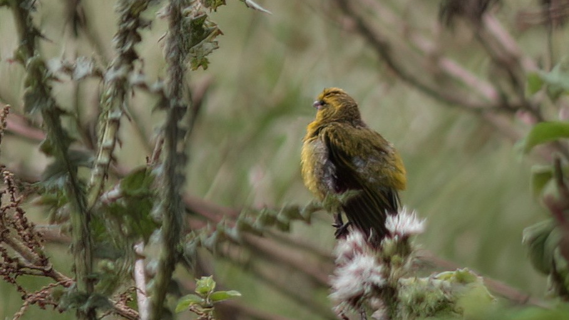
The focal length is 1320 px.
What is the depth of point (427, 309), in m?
0.961
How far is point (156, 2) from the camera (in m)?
0.949
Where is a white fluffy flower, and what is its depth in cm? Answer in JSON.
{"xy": [357, 277], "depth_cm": 101.7}
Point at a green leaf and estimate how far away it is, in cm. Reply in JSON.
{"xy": [551, 133], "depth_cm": 90.6}
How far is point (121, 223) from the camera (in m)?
0.961
